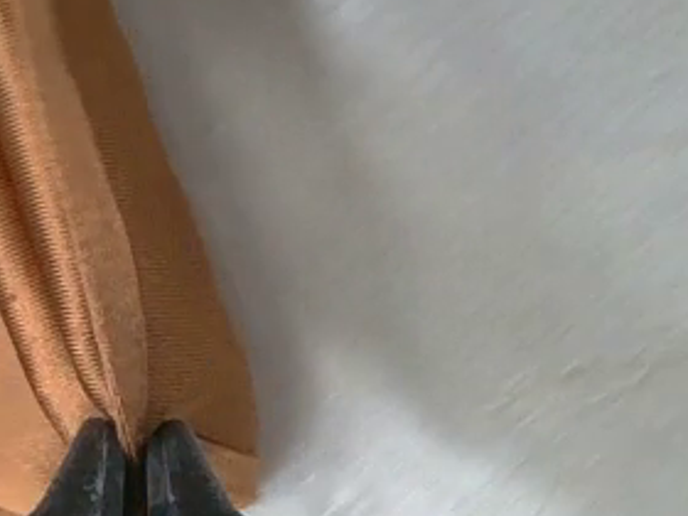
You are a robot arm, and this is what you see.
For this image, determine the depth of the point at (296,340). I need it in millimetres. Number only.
199
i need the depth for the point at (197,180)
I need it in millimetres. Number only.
198
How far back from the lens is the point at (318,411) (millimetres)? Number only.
199
